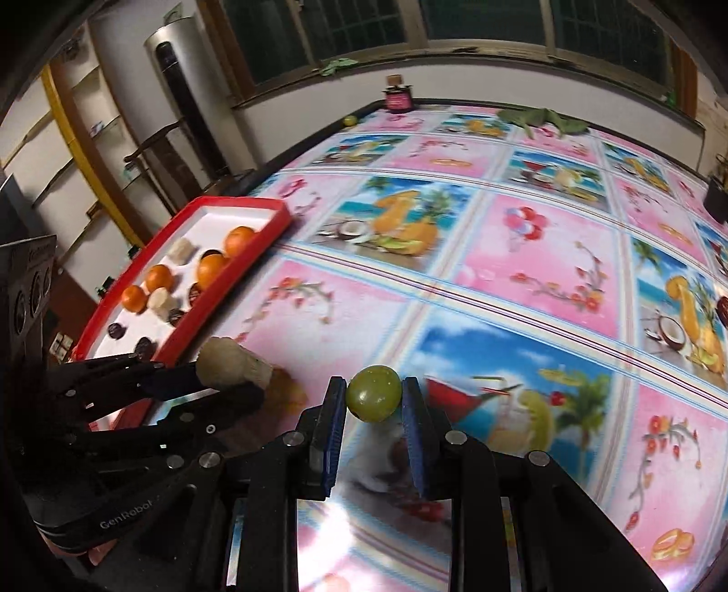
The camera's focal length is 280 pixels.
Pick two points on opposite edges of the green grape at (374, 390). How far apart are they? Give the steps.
True size ~ 2.5 cm
Opposite edges: (374, 365), (374, 422)
Size in pixels = 422 - 365 = 57 px
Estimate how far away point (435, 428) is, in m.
0.083
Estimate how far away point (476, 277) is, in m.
0.186
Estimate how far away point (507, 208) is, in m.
0.224
